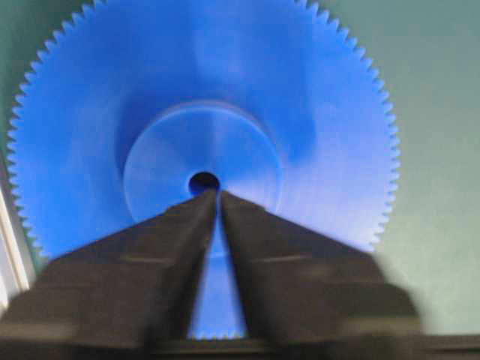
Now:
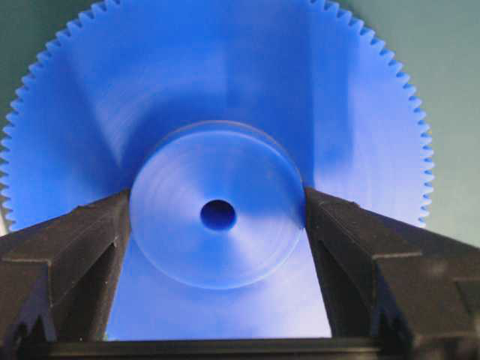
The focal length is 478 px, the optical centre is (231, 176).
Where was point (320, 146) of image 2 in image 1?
[293, 121]
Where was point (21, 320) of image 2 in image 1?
on the gripper
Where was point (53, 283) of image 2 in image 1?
on the gripper
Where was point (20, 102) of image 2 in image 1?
[23, 96]
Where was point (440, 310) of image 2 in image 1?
on the gripper
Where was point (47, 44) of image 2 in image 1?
[46, 43]
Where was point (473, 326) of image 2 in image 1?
on the gripper
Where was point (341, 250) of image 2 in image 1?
on the gripper
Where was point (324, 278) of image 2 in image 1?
on the gripper
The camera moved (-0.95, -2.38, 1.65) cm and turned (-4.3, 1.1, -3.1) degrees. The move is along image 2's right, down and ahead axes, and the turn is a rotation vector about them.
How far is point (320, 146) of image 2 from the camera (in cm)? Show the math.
Same point in image 1: (293, 121)
Lens distortion: small
With the camera's turn undone = (293, 121) rotated by (4.3, -1.1, 3.1) degrees = (288, 88)
Shift in y = 88 − 146 = -58 px
Pixels from centre = 88 − 176 = -88 px
Depth = (focal length × move down − pixels from centre × move ahead) ÷ shift = (478 × (-2.38) − (-88) × 1.65) ÷ (-58) = (-1137.64 − (-145.2)) ÷ (-58) = -992.44 ÷ (-58) = 17.1 cm
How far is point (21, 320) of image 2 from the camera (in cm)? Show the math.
Same point in image 1: it moves with the camera, so can't triangulate
Depth by eye ≈ 8.4 cm
